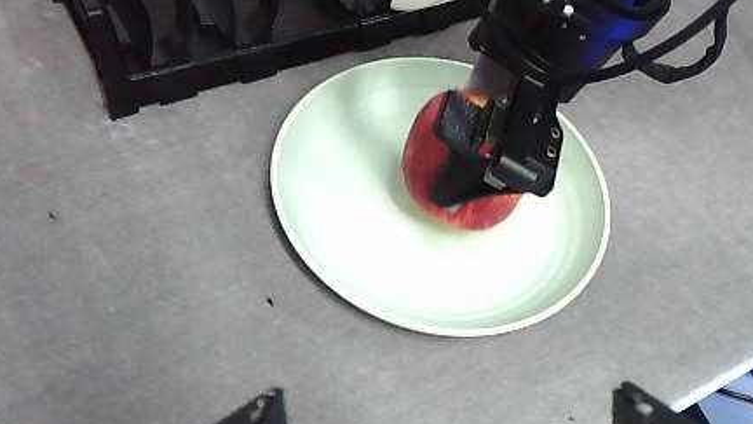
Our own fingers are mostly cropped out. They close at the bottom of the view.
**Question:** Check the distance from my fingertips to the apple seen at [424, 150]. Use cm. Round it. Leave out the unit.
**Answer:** 30

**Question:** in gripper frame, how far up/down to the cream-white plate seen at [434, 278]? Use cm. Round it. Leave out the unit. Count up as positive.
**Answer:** -10

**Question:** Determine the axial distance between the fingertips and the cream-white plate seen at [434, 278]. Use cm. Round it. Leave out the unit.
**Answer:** 30

